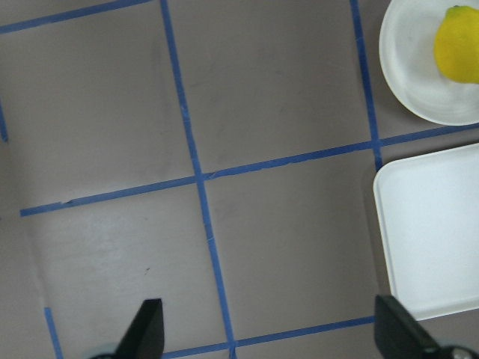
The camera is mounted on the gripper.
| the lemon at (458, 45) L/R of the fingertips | right |
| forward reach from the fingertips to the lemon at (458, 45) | 24.7 centimeters |
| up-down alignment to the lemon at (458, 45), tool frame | up by 18.1 centimeters |
